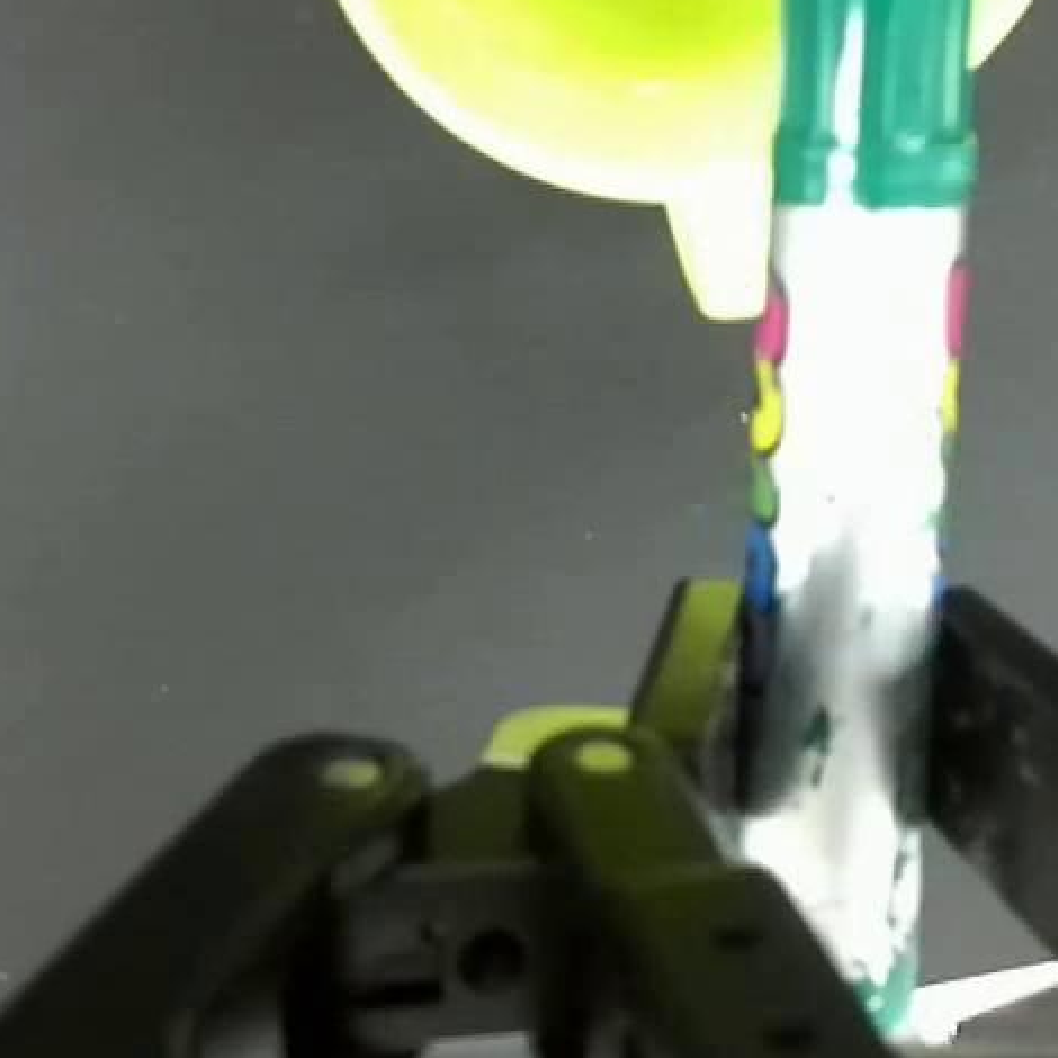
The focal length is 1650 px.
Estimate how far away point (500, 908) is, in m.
0.114
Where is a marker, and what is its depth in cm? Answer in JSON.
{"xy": [874, 156], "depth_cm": 14.5}
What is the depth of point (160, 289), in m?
0.303
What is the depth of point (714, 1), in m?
0.234
